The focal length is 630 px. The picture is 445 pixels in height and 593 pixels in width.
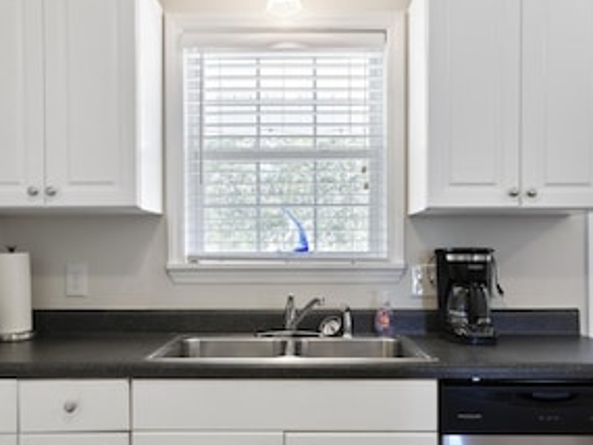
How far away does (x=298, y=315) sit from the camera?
2.37 m

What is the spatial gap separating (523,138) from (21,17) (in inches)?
65.8

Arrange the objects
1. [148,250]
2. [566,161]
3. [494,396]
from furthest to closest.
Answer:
[148,250]
[566,161]
[494,396]

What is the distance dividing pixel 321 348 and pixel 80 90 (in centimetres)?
120

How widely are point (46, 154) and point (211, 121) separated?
2.15ft

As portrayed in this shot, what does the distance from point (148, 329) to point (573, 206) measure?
1.58 meters

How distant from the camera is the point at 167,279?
8.02 feet

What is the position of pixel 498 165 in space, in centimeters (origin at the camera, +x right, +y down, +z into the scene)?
(66, -18, 208)

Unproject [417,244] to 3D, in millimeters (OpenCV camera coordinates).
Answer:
(465, 90, 2435)

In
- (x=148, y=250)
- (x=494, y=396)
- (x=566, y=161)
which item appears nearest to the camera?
(x=494, y=396)

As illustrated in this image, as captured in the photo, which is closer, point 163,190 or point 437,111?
point 437,111

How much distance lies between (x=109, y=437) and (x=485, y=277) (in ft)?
4.48

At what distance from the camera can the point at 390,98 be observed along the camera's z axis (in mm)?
2459

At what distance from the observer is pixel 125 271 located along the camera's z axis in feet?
8.01

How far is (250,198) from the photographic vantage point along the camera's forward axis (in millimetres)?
2484

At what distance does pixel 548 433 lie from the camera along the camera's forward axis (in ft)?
5.52

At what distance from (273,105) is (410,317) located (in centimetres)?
98

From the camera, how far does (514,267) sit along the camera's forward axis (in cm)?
242

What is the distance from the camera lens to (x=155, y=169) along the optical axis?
7.65 ft

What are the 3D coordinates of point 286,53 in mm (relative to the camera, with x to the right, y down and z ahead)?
(-40, -649, 2508)

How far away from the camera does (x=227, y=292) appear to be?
8.01 ft

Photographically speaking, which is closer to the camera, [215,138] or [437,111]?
[437,111]

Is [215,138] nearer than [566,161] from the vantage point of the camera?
No
